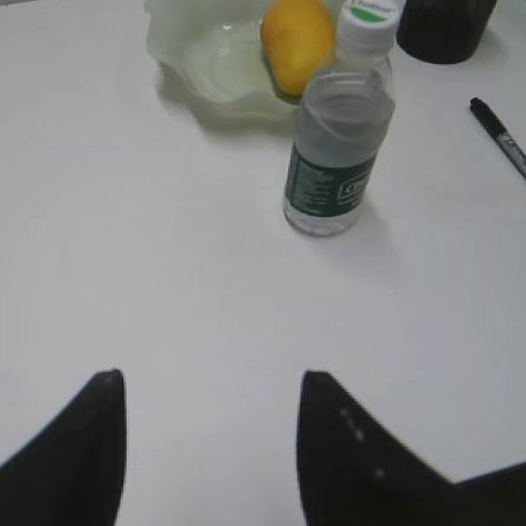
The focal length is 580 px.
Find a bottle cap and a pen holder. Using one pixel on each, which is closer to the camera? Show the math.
Bottle cap: at (367, 24), depth ≈ 31.0 cm
Pen holder: at (441, 30), depth ≈ 53.6 cm
Compare the depths: 31.0 < 53.6
Answer: bottle cap
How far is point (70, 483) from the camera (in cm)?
7.9
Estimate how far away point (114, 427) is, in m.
0.10
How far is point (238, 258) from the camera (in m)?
0.43
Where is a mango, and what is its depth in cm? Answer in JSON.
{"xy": [296, 26], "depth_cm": 50.7}
